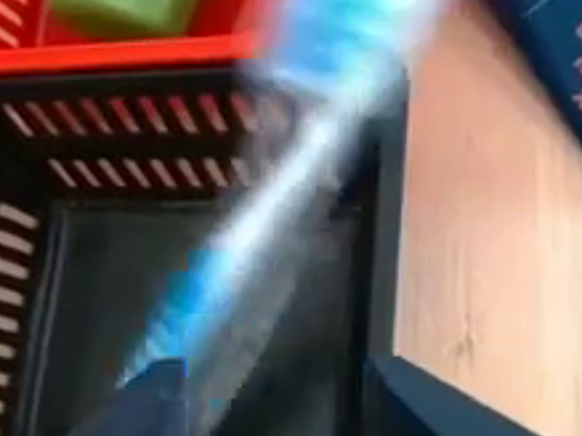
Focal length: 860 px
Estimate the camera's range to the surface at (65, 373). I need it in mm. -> The surface at (65, 373) sits about 212 mm away.
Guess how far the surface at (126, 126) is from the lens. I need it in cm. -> It's roughly 18.9 cm from the lens.
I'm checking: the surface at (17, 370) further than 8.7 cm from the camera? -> yep
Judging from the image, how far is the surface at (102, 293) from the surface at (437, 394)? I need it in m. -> My estimate is 0.139 m.
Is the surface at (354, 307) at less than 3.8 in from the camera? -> nope
